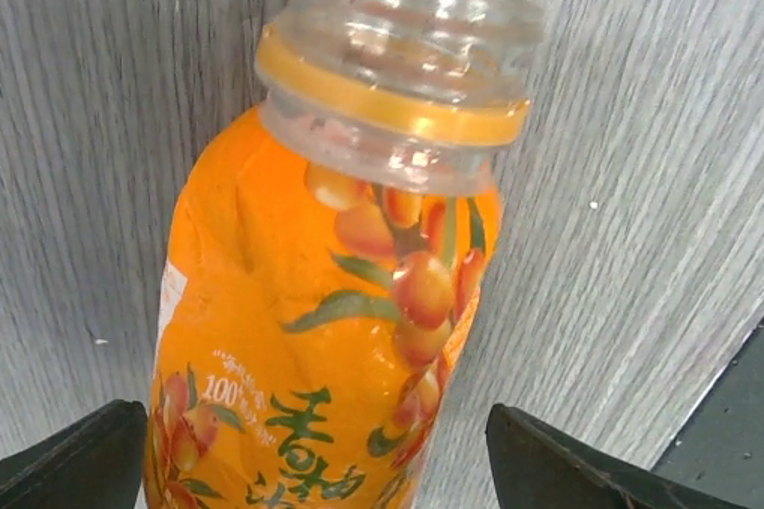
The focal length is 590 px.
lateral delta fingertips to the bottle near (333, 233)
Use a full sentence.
The TCP must translate sideways to align with the bottle near (333, 233), by 0.4 centimetres right.
